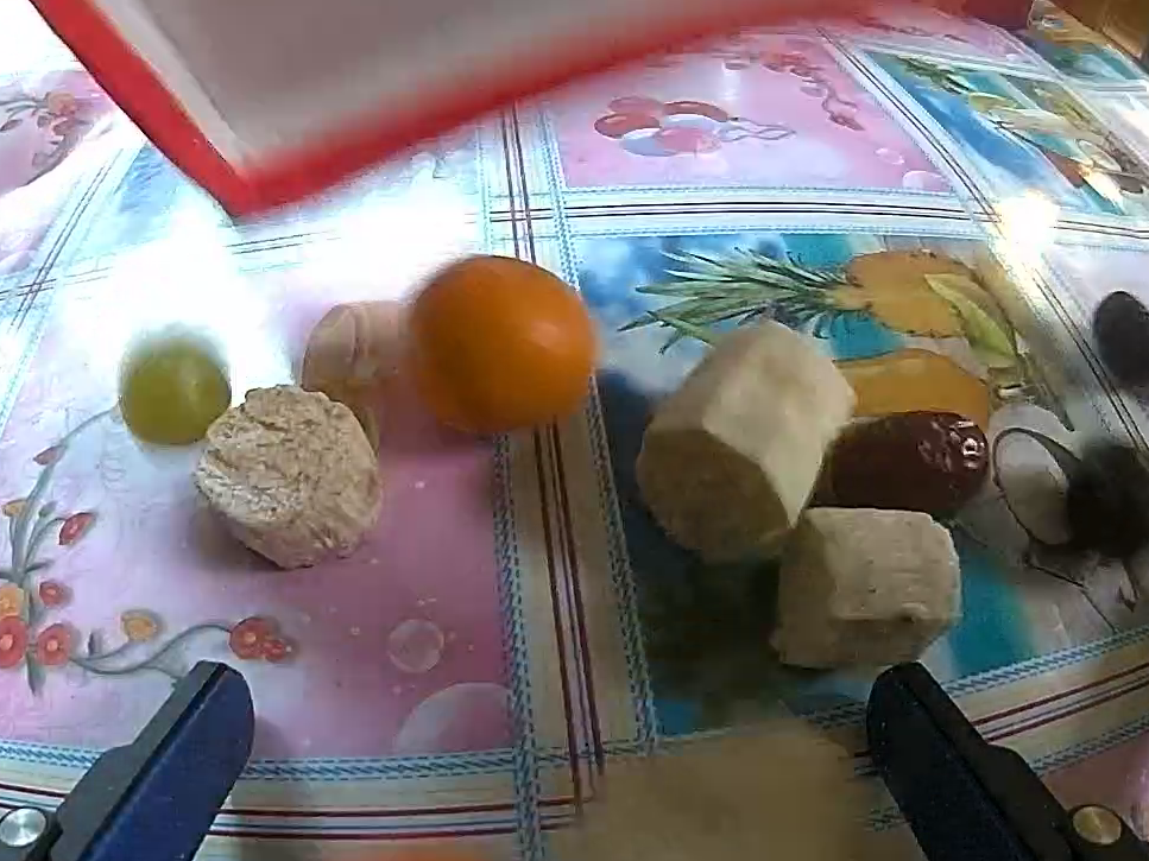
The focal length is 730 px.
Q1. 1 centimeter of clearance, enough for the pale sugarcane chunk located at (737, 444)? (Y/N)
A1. N

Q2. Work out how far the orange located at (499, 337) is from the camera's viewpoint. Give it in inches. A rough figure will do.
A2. 5 inches

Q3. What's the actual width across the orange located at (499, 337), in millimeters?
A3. 32 millimeters

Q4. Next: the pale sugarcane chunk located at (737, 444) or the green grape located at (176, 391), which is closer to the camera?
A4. the pale sugarcane chunk

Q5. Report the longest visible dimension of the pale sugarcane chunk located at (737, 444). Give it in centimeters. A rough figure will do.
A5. 4 centimeters

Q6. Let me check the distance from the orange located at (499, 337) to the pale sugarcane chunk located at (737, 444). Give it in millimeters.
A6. 42 millimeters

